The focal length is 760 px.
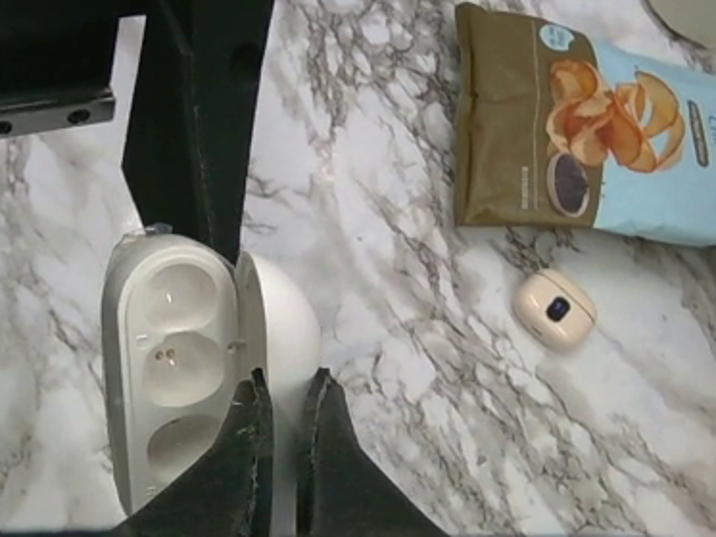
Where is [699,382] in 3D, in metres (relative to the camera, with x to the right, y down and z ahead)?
(0.239, 0.080, 0.533)

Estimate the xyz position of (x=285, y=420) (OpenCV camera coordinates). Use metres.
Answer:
(-0.012, 0.024, 0.119)

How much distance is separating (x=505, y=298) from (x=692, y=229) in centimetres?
13.2

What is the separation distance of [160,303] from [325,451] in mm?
56

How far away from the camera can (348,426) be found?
0.117 metres

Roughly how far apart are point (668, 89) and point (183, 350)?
0.520 metres

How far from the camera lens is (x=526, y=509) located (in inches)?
18.50

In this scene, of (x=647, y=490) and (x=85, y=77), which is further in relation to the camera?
(x=647, y=490)

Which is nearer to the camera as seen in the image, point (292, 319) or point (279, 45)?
point (292, 319)

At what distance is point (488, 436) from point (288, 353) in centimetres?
36.9

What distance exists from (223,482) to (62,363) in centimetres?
38.4

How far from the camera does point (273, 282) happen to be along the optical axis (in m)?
0.143

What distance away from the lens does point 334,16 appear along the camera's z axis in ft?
1.916

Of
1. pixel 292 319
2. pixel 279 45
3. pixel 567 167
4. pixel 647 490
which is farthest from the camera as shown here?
pixel 279 45

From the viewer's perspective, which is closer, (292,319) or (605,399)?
(292,319)

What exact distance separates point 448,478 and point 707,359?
0.712ft

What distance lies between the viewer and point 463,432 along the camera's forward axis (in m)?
0.480

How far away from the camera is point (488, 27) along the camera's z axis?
0.573 m

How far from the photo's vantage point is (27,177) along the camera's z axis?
1.572ft

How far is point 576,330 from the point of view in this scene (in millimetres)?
502

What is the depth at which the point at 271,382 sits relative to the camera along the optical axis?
0.137 meters

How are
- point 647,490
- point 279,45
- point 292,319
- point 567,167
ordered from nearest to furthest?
point 292,319 → point 647,490 → point 567,167 → point 279,45

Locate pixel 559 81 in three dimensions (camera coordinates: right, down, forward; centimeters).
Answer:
(14.5, -13.4, 55.4)
